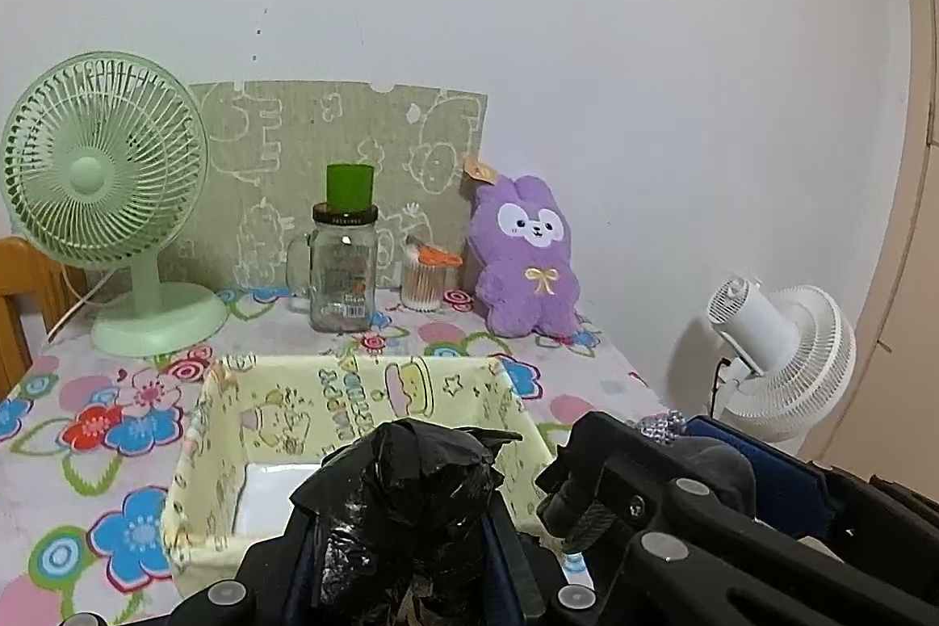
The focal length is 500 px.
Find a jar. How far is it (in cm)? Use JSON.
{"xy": [343, 272], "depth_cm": 53.4}
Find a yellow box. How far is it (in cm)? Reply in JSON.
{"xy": [367, 406], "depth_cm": 34.4}
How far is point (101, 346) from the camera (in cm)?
50.5
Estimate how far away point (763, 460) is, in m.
0.11
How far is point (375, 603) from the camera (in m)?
0.09
